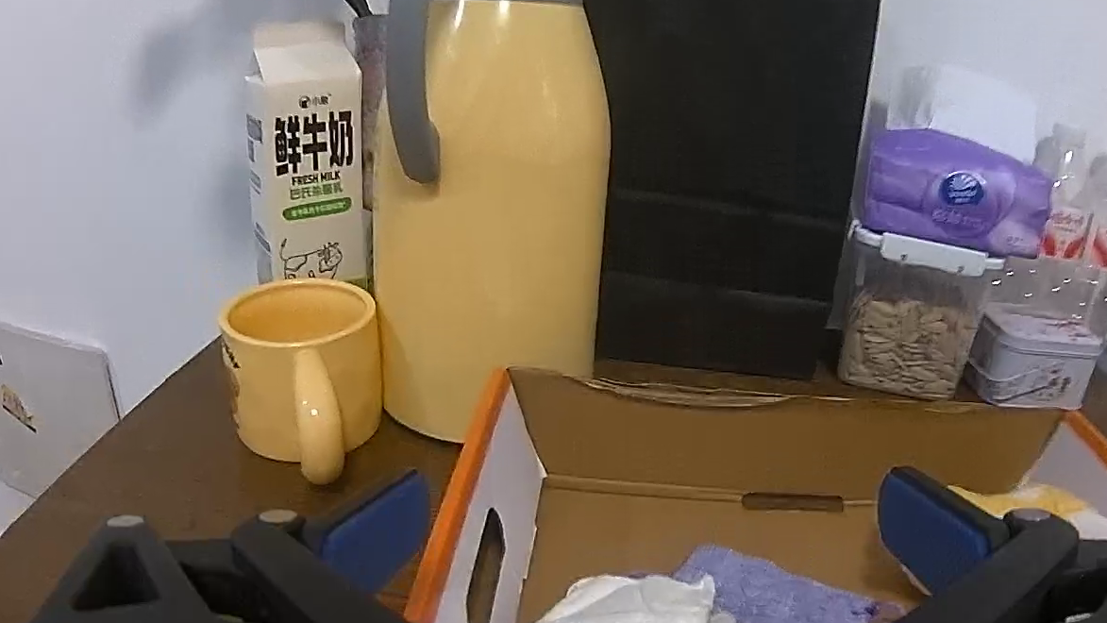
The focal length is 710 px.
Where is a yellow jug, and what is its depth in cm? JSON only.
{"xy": [492, 198], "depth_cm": 35.0}
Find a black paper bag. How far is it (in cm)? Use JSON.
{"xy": [728, 142], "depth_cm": 48.0}
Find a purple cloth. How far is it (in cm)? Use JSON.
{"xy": [784, 604], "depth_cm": 28.4}
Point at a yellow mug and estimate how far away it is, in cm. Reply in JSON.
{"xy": [298, 368], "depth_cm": 32.0}
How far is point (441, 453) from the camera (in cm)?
39.0
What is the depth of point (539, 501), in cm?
35.0
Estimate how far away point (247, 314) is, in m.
0.371
